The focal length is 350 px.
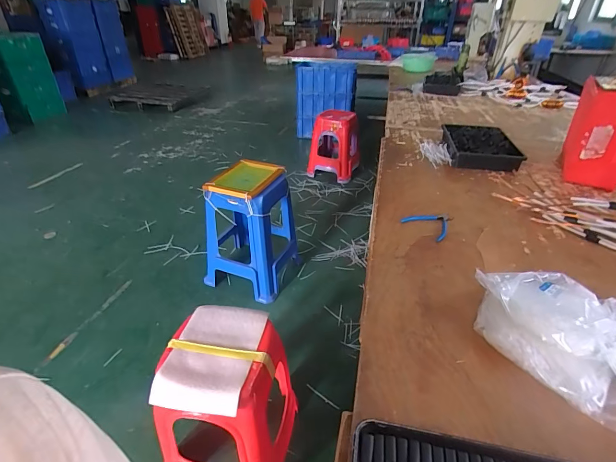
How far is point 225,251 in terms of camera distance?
2242 millimetres

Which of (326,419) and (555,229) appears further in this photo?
(326,419)

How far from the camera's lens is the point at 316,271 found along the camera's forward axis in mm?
2071

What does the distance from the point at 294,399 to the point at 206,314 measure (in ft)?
1.439

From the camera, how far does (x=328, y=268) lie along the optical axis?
2.104 meters

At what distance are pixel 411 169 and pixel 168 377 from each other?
1.102 meters

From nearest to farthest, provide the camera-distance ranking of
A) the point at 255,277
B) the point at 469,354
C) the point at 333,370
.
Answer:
the point at 469,354, the point at 333,370, the point at 255,277

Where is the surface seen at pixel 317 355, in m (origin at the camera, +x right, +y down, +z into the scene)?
(0.041, 0.554, 1.555)

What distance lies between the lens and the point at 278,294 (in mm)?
1881

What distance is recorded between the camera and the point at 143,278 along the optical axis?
79.39 inches

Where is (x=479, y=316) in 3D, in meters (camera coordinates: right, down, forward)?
(0.320, 0.159, 0.653)

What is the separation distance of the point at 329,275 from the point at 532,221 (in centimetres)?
118.8

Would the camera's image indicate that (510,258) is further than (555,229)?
No

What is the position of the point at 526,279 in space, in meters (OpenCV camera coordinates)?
(0.419, 0.093, 0.670)

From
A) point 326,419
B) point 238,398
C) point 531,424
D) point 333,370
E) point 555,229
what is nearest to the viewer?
point 531,424

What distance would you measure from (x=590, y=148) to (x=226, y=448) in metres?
1.594

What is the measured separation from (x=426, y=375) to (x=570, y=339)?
0.781ft

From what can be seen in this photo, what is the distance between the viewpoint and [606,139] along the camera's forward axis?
3.771 ft

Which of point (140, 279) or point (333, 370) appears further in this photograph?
point (140, 279)

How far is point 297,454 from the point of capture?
3.905 feet

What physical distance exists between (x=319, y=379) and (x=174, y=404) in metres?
0.712

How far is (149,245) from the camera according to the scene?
2.275 metres

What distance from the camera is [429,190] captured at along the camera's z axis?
1.198 meters
